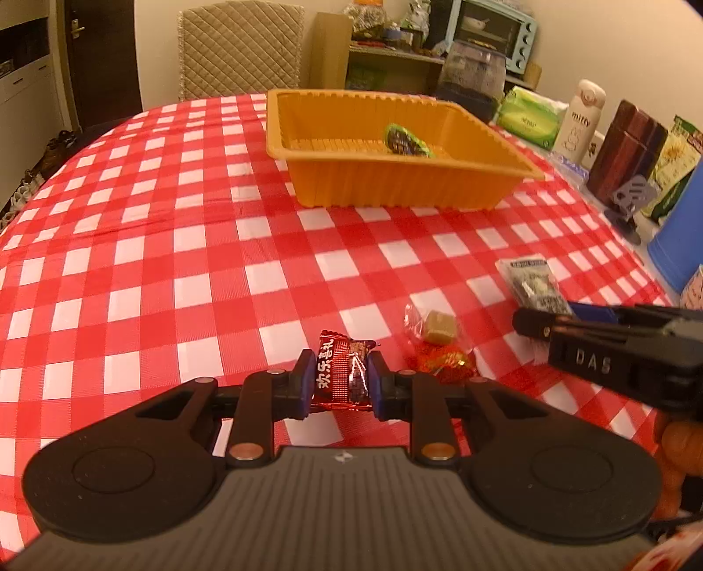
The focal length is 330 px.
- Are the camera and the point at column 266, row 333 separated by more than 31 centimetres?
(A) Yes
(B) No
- (B) No
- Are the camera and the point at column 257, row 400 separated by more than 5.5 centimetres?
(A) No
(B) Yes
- (B) Yes
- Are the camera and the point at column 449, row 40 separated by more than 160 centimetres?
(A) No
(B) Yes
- (A) No
